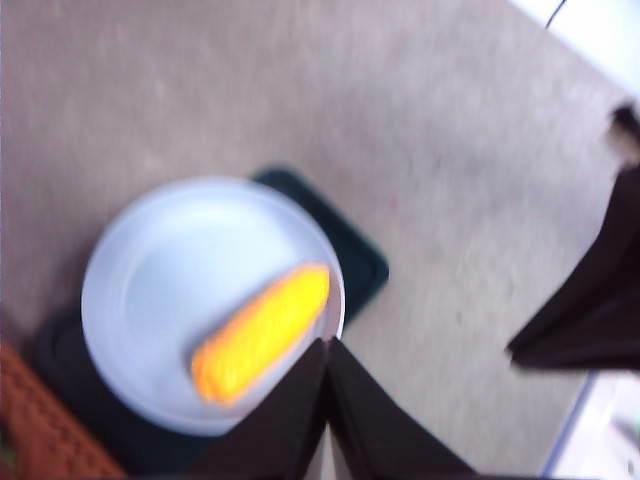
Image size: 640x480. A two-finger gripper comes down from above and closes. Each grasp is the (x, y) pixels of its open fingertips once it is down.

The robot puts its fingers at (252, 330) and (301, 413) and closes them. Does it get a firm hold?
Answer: No

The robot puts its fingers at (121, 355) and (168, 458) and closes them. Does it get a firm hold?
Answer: No

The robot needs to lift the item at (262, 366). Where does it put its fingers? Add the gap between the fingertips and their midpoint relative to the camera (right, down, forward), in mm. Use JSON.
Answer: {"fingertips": [[236, 291], [290, 374]], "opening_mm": 83, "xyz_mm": [-54, 76, 378]}

